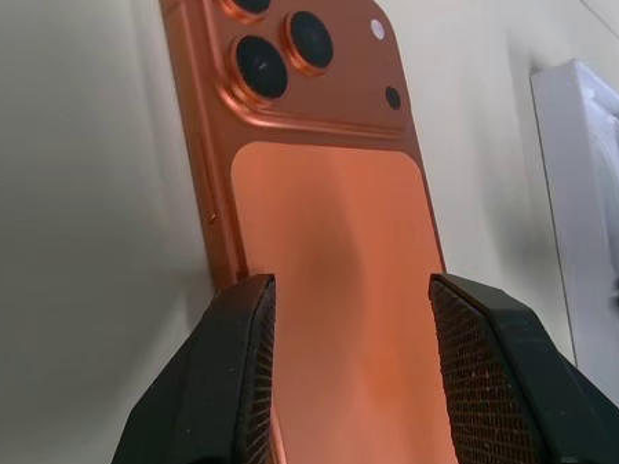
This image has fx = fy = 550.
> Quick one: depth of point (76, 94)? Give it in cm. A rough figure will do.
Roughly 10 cm.
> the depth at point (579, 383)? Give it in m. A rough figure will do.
0.07 m, roughly.
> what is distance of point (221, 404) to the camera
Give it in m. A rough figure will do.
About 0.07 m from the camera.
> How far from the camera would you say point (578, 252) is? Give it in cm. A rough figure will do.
The camera is 25 cm from point (578, 252).
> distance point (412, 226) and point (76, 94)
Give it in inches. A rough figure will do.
They're about 4 in apart.
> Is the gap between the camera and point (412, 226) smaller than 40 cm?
yes
